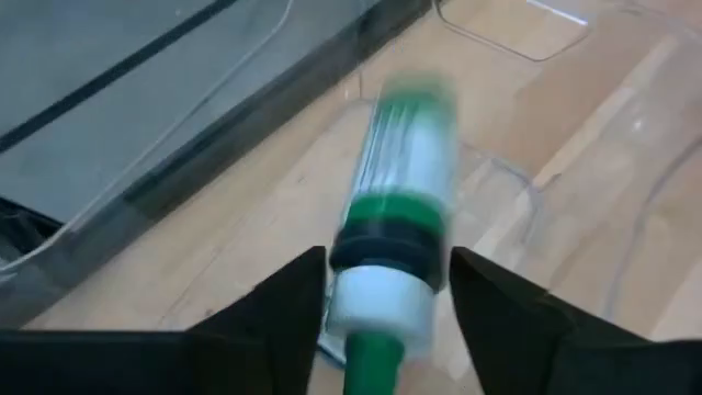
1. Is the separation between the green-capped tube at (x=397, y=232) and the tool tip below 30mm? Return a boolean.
True
